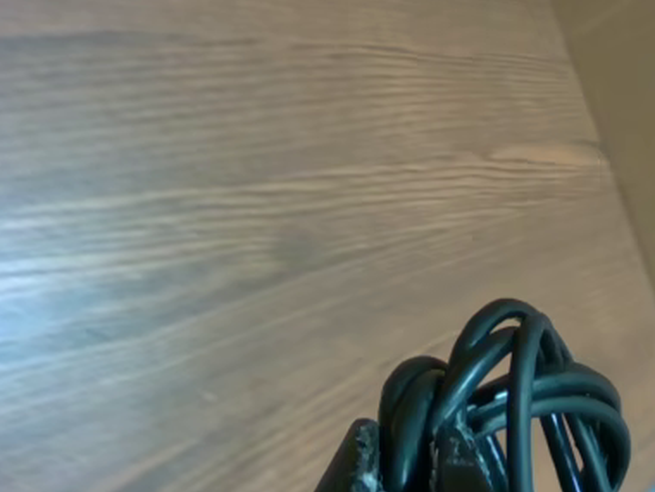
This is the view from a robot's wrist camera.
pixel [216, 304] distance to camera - 40.1 cm
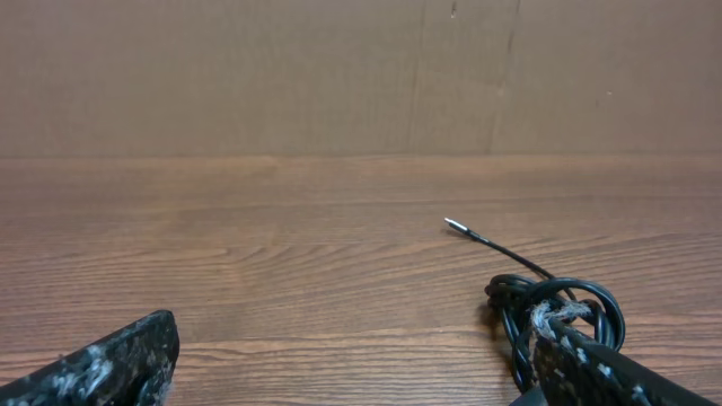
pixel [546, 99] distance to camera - 61.4 cm
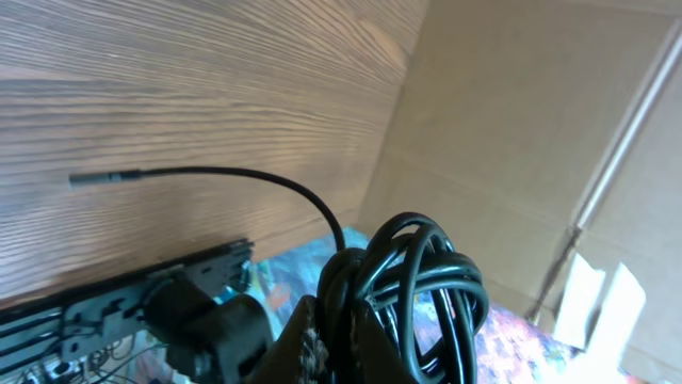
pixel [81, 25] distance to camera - 26.2 cm
